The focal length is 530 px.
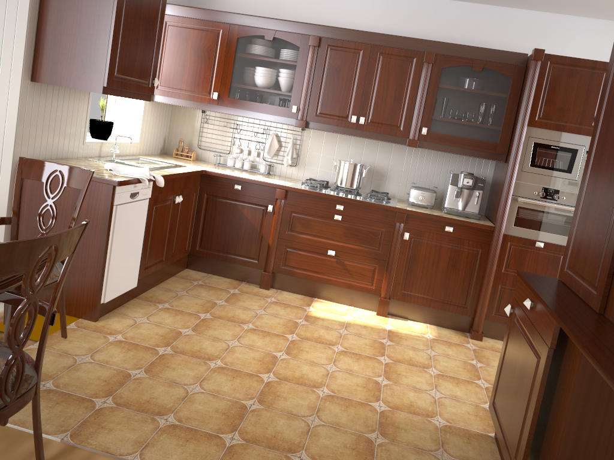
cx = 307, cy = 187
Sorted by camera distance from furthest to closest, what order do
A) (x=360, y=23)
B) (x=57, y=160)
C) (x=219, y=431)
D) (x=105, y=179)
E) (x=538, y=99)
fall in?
(x=360, y=23)
(x=538, y=99)
(x=57, y=160)
(x=105, y=179)
(x=219, y=431)

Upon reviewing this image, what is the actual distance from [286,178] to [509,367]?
2589mm

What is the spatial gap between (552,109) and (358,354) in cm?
208

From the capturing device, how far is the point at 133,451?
1.94 m

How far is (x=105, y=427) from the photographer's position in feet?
6.71

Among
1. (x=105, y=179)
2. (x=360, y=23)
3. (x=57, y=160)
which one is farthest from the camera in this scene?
(x=360, y=23)

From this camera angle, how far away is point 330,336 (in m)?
3.34

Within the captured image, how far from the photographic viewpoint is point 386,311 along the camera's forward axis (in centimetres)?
387

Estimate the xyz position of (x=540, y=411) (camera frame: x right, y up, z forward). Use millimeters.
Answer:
(862, -826, 1956)

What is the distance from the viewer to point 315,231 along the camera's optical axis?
3963 mm

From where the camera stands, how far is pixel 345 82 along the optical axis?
3.95 meters

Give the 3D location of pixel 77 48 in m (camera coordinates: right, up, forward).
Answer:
(-1.24, 0.75, 2.86)

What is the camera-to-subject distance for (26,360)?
1360 millimetres

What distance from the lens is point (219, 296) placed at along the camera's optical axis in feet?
12.2

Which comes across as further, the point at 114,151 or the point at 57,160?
the point at 114,151

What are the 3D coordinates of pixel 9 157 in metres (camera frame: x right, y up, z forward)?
(-1.63, 0.17, 2.89)

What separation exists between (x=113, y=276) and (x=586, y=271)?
2.41 metres

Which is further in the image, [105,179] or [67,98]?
[67,98]

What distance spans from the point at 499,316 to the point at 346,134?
1713mm

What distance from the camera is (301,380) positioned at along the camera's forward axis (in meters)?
2.70

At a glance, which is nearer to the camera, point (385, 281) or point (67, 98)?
point (67, 98)

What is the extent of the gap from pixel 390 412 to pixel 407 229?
155cm

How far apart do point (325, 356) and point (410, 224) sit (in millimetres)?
1232
